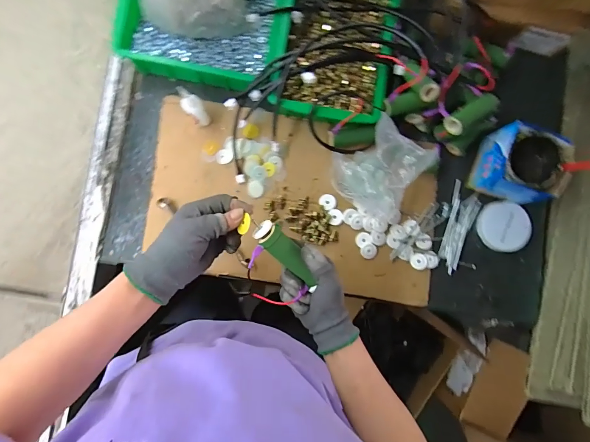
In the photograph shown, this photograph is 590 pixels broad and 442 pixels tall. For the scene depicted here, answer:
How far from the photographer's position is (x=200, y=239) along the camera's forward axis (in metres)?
0.355

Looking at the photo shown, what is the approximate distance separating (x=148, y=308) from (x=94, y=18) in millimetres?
544

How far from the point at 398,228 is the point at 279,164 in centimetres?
23.4

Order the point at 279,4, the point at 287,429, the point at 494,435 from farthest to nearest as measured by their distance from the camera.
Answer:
the point at 494,435, the point at 279,4, the point at 287,429

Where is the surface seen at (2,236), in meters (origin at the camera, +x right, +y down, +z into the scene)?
(-0.493, 0.027, 0.566)

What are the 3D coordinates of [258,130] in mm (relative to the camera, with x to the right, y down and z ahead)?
(-64, -158, 583)

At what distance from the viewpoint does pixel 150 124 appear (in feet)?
1.874

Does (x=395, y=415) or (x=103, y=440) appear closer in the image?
(x=103, y=440)

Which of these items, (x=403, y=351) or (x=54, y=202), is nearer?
(x=54, y=202)

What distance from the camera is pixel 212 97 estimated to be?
1.942ft

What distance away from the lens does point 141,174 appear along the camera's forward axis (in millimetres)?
567

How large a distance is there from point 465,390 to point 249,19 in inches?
45.61

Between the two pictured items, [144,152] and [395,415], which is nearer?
[395,415]

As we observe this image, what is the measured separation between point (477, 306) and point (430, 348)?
650 mm

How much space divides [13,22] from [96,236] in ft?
1.292

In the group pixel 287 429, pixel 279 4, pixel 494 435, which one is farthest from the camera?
pixel 494 435

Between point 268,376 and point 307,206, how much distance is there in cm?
30.9

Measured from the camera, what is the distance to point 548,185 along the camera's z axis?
508mm

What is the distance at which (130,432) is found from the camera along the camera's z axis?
0.776 feet

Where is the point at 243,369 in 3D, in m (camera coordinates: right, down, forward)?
(-0.050, 0.145, 0.327)

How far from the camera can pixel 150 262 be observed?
0.348 meters

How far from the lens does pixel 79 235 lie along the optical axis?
0.575 m

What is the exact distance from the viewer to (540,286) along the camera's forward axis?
0.596 meters
